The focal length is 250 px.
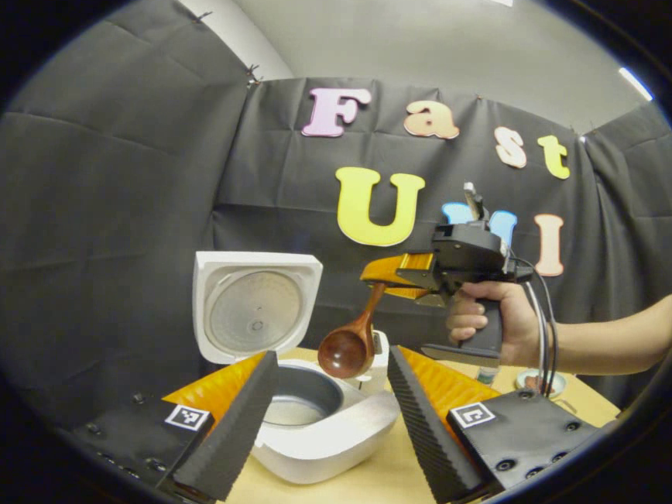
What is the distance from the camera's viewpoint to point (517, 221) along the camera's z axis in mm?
862

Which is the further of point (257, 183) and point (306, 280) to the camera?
point (257, 183)

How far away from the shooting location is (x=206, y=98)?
2.434 ft

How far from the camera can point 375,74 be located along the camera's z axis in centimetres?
192.9

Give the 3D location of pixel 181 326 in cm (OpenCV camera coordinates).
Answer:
(-59.5, 33.3, 78.0)

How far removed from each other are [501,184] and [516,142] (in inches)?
12.20

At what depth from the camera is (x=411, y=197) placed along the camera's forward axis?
922mm

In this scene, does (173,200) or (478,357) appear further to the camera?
(173,200)

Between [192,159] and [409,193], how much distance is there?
87.1cm

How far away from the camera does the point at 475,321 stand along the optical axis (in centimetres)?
20.4

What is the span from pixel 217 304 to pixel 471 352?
351 millimetres

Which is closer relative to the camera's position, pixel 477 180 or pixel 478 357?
pixel 478 357

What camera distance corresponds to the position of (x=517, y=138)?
850 millimetres

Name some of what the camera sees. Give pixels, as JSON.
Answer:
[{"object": "white rice cooker", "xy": [328, 428]}, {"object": "dark brown wooden spoon", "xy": [348, 348]}, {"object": "pale wooden tabletop", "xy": [367, 489]}]

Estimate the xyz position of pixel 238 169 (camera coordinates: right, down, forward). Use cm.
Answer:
(-42.4, -40.7, 96.3)

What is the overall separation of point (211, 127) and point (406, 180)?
86.1cm

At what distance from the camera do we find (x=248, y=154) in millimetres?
971

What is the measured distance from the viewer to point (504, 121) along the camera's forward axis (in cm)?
85.9
